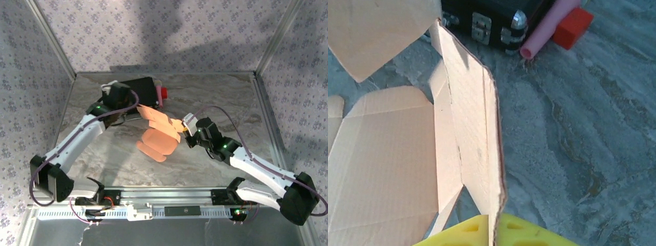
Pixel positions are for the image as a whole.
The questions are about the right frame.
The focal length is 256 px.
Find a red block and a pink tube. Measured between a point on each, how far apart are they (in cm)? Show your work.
Red block: pixel (573, 27), depth ≈ 35.7 cm
Pink tube: pixel (544, 29), depth ≈ 35.4 cm
Offset across the image ≈ 4.3 cm
Depth offset = 35.7 - 35.4 = 0.3 cm
Total distance = sqrt(offset across the image^2 + depth offset^2) = sqrt(4.3^2 + 0.3^2) = 4.3 cm
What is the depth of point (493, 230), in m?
0.070
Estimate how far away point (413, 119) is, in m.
0.290
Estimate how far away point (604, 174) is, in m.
0.285
